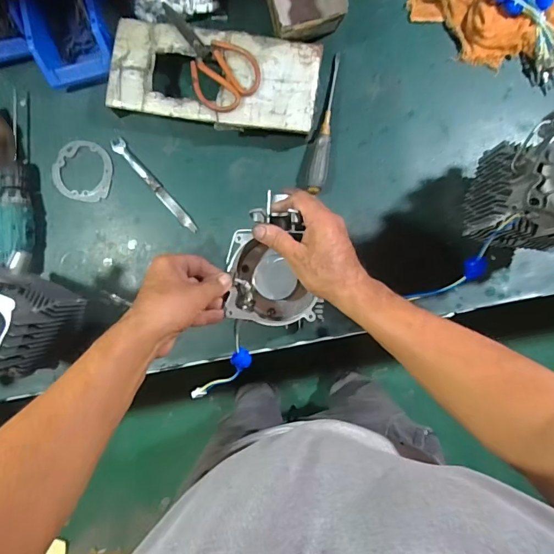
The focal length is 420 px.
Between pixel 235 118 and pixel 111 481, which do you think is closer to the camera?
pixel 235 118

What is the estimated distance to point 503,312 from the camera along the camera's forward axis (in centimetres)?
135.4

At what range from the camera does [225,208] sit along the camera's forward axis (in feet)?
2.33

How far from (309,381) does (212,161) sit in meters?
0.90

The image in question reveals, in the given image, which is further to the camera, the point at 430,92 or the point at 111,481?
the point at 111,481

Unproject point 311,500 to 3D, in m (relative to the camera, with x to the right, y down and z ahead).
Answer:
(0.023, 0.148, 0.280)

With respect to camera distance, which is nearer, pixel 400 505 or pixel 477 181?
pixel 400 505

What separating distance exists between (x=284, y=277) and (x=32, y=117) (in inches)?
22.41

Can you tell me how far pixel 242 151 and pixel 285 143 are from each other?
73 mm

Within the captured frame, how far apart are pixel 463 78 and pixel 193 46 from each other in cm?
43.6

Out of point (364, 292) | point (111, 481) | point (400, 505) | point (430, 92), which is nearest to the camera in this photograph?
point (400, 505)

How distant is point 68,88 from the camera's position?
717mm

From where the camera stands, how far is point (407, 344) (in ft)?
1.33

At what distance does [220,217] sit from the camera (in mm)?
710

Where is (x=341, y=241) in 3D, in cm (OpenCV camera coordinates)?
(7.0, -3.9, 46.0)

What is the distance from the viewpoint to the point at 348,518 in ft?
0.80

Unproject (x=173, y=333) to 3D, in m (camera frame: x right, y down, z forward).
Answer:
(-0.101, 0.055, 0.415)

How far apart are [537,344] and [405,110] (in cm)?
106.0

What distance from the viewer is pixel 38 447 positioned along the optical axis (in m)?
0.30

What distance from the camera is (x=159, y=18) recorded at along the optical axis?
0.71 metres

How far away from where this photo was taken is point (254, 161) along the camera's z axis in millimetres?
711

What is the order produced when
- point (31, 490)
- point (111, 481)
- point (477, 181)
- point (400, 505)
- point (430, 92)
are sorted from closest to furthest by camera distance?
point (400, 505) < point (31, 490) < point (477, 181) < point (430, 92) < point (111, 481)

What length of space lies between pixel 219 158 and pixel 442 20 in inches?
16.87
